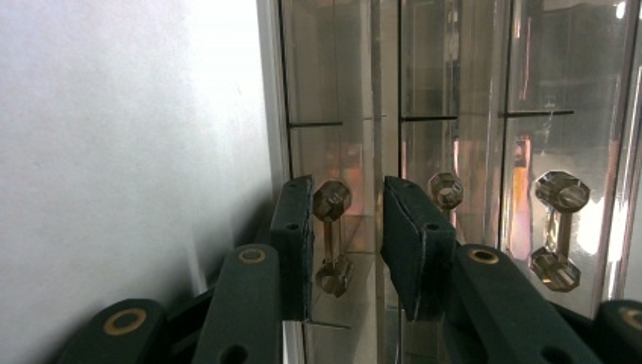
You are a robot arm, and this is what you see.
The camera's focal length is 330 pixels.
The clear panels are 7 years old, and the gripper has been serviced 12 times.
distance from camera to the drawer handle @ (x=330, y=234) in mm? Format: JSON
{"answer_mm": 92}

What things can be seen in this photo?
A dark gripper, clear panels with faceted knobs, and a plain pale surface are in view.

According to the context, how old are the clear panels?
7 years

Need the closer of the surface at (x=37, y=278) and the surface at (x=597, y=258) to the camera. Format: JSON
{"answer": "surface at (x=37, y=278)"}

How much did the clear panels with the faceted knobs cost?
Can't tell from the photo.

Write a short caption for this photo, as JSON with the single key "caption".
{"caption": "A dark gripper reaching toward a faceted knob on a clear panel"}

